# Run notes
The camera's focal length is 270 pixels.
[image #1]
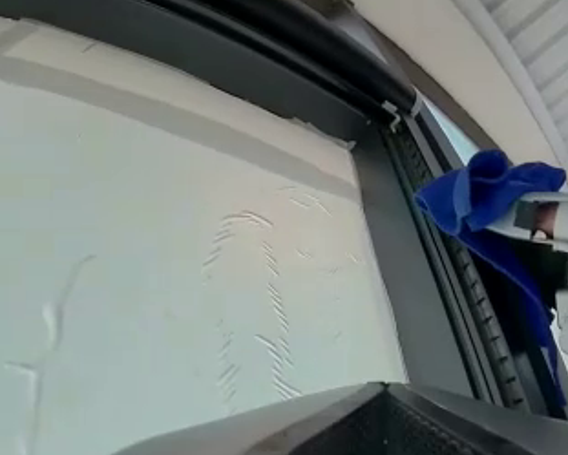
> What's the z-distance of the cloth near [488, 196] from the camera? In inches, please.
5.5 inches
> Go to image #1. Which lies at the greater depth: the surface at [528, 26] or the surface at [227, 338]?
The surface at [528, 26]
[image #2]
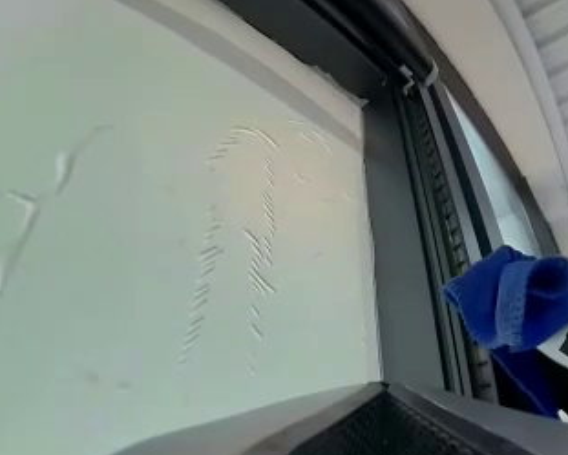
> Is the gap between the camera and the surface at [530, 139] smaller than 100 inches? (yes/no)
Yes
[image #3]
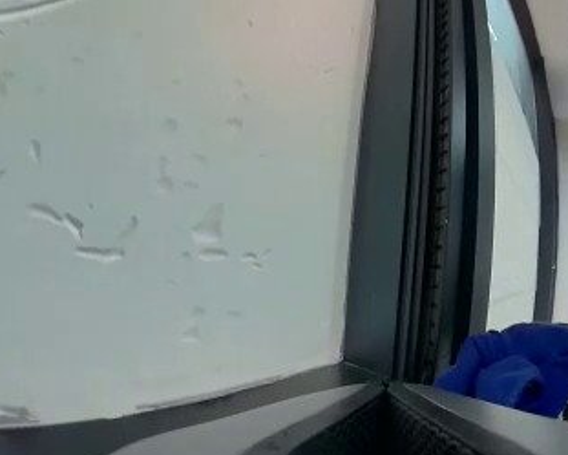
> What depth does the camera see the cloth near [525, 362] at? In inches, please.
4.0 inches
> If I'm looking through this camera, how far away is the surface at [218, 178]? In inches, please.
7.0 inches
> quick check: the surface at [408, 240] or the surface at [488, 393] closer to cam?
The surface at [488, 393]
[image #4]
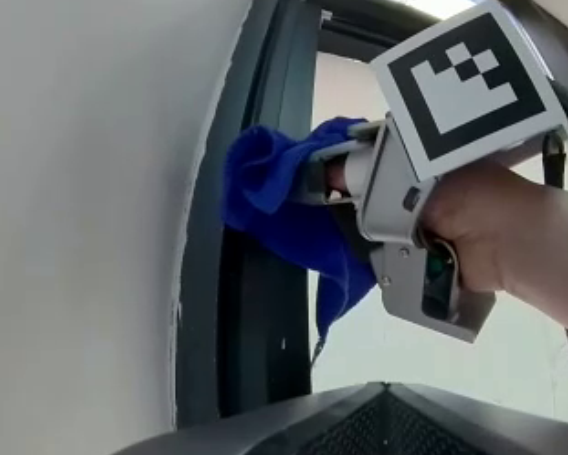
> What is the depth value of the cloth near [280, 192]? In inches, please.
6.7 inches
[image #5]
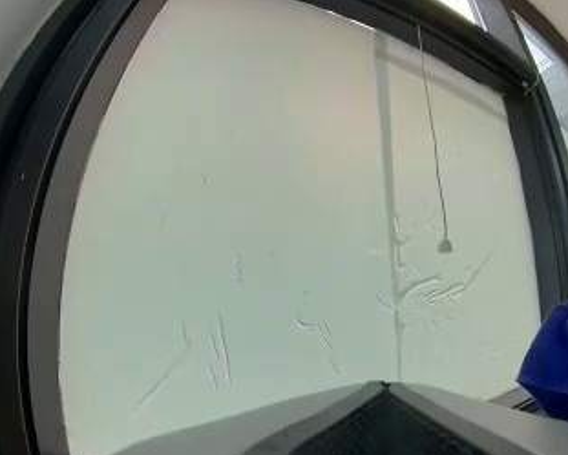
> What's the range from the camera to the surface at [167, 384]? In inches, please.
10.9 inches
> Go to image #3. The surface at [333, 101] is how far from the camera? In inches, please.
9.1 inches
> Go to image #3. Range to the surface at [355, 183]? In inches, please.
9.7 inches
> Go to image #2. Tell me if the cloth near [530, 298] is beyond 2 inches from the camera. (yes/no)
Yes
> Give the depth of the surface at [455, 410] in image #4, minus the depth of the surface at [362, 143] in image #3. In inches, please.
-7.3 inches
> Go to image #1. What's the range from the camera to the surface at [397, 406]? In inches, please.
3.2 inches
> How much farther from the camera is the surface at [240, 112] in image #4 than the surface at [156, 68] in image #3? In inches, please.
4.5 inches
